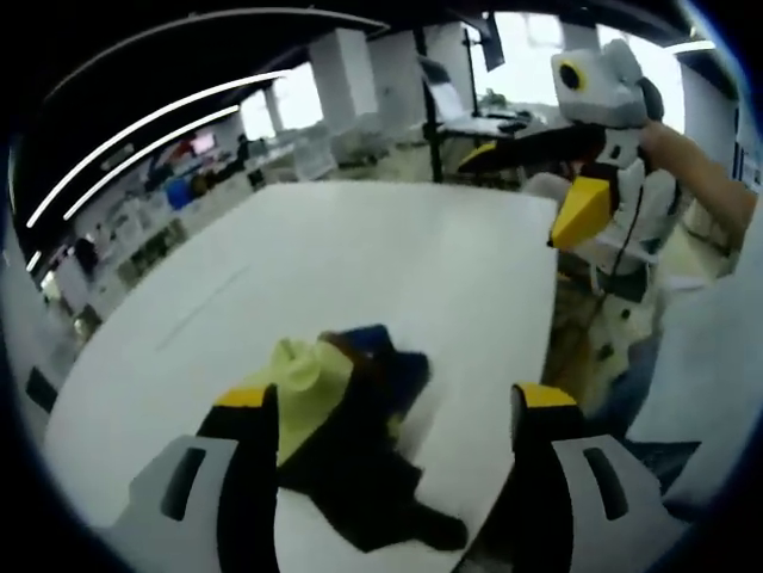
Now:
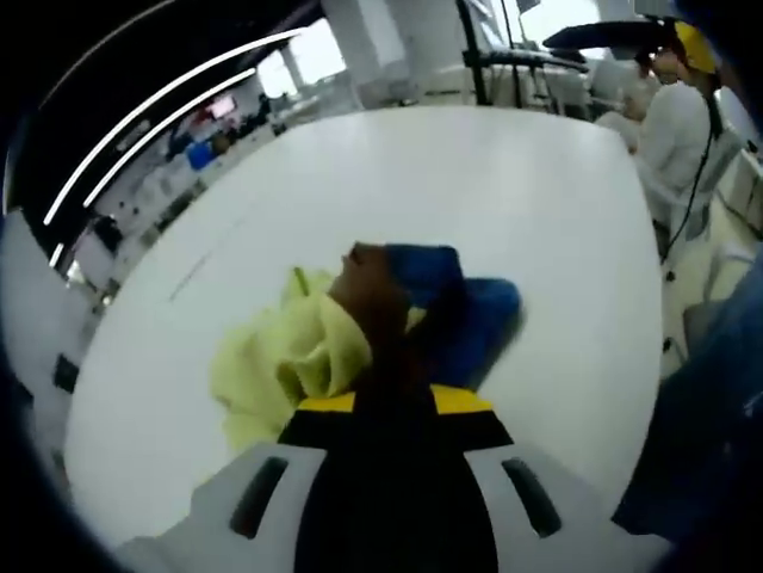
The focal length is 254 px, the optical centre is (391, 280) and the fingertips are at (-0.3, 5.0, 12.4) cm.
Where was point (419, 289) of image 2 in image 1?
[361, 359]
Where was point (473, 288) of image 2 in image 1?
[399, 358]
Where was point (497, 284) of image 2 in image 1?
[415, 357]
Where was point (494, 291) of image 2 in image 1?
[412, 363]
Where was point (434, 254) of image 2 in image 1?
[373, 332]
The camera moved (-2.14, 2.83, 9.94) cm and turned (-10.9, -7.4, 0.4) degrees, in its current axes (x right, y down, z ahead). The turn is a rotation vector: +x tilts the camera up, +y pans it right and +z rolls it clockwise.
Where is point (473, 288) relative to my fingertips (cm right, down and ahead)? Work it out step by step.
Same point in image 1: (399, 358)
Lens distortion: too large to triangulate
Depth by eye ≈ 16.8 cm
Right of the camera ≈ 5.7 cm
Down from the camera ≈ 0.6 cm
Offset = (right, down, depth) - fingertips = (5.7, 0.6, 16.8) - (-0.3, 5.0, 12.4) = (6.0, -4.4, 4.4) cm
Between the fingers? no
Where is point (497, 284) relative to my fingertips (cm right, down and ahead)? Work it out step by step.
Same point in image 1: (415, 357)
Lens distortion: too large to triangulate
Depth by eye ≈ 16.4 cm
Right of the camera ≈ 7.3 cm
Down from the camera ≈ 0.3 cm
Offset = (right, down, depth) - fingertips = (7.3, 0.3, 16.4) - (-0.3, 5.0, 12.4) = (7.6, -4.7, 4.0) cm
Between the fingers? no
